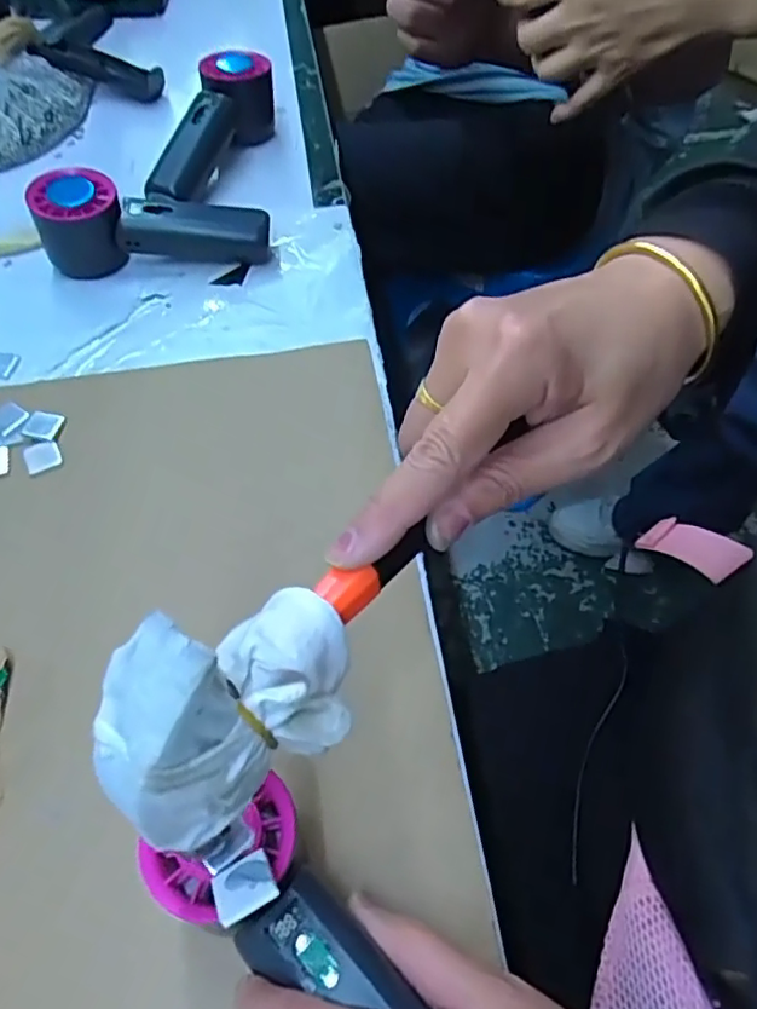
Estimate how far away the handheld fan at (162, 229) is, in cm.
49.6
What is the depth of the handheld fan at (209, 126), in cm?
55.8
